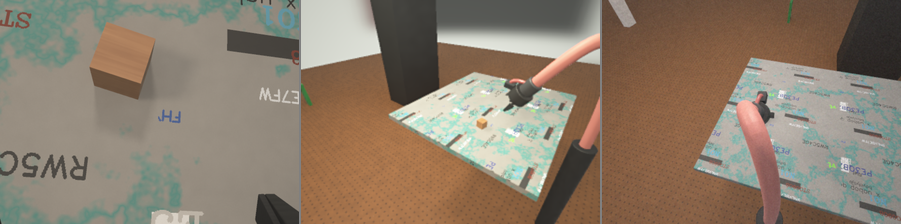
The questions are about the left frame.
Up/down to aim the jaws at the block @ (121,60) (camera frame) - Up
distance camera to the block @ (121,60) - 20.9 cm
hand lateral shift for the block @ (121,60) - Left 2.0 cm
